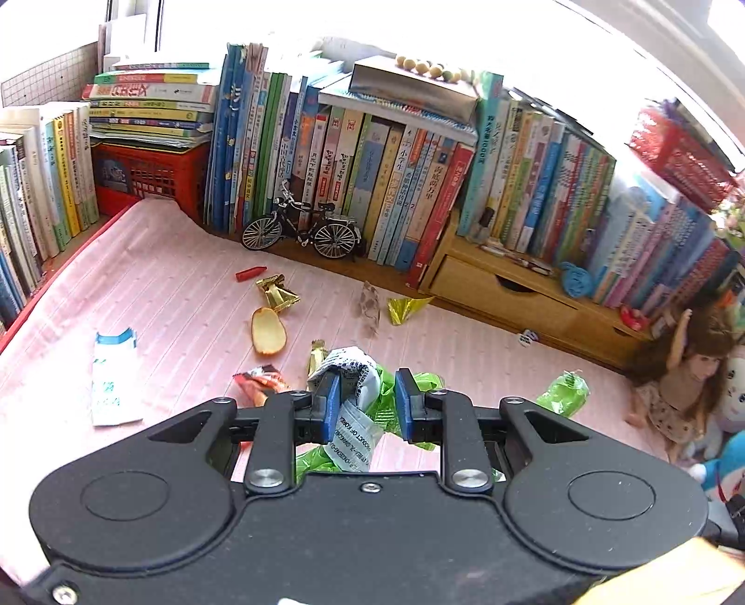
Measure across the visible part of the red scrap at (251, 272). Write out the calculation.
True size ≈ 4.7 cm
Edge pixels: (235, 278), (267, 268)
Apparent size = sqrt((267 - 235)^2 + (278 - 268)^2) = 34 px
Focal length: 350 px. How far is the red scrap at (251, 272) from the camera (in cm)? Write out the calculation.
Distance from the camera = focal length * true size / apparent size = 350 * 4.7 / 34 = 48.4 cm
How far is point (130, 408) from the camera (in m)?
0.290
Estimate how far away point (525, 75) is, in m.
0.522
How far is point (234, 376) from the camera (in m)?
0.335
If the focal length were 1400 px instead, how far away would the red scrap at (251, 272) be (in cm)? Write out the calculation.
Distance from the camera = focal length * true size / apparent size = 1400 * 4.7 / 34 = 193.5 cm
